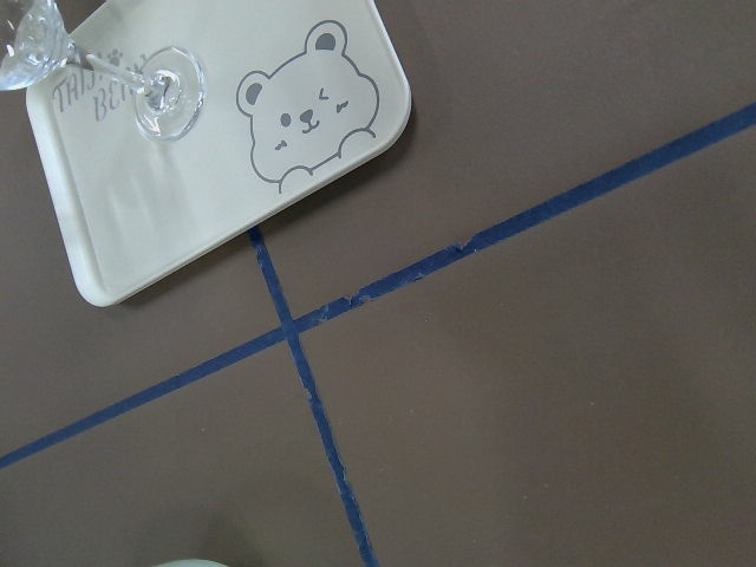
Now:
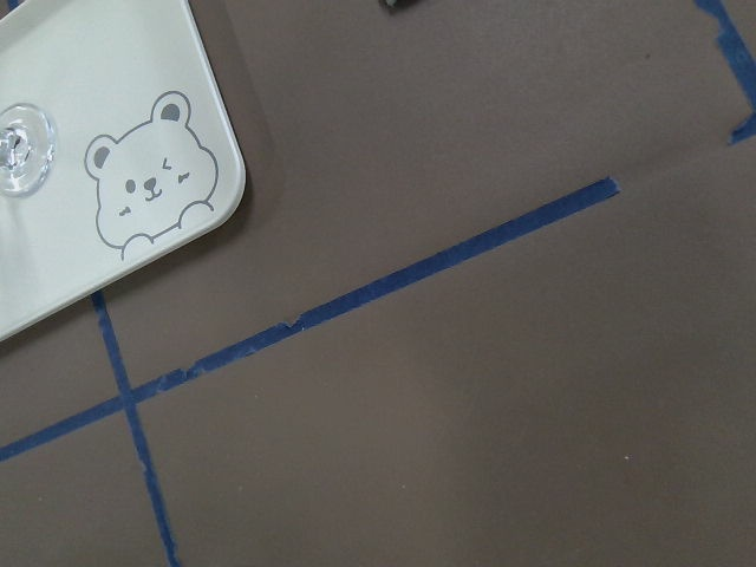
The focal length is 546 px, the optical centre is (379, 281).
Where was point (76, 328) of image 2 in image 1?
[233, 264]
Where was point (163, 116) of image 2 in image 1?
[318, 46]
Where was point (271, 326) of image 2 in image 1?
[440, 249]
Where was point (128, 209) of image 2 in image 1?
[284, 143]
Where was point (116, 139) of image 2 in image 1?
[268, 75]
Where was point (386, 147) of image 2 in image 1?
[565, 56]
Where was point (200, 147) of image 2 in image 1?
[358, 74]
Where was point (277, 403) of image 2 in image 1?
[449, 326]
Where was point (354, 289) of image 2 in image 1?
[532, 207]
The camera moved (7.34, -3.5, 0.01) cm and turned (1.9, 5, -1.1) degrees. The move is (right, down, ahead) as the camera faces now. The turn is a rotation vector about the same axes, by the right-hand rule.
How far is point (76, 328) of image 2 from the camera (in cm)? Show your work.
Same point in image 1: (233, 264)
Lens distortion: small
With the camera's turn undone = (233, 264) rotated by (-1.9, -5, 1.1) degrees = (181, 279)
Shift in x = 181 - 76 = 105 px
Pixels from centre = 181 - 379 = -198 px
Depth = (focal length * move right - pixels from centre * move ahead) / shift = (546 * 7.34 - (-198) * 0.01) / 105 = (4007.64 - (-1.98)) / 105 = 4009.62 / 105 = 38.2 cm
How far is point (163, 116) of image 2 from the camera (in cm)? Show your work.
Same point in image 1: (318, 46)
Lens distortion: small
With the camera's turn undone = (318, 46) rotated by (-1.9, -5, 1.1) degrees = (275, 63)
Shift in x = 275 - 163 = 112 px
Pixels from centre = 275 - 379 = -104 px
Depth = (focal length * move right - pixels from centre * move ahead) / shift = (546 * 7.34 - (-104) * 0.01) / 112 = (4007.64 - (-1.04)) / 112 = 4008.68 / 112 = 35.8 cm
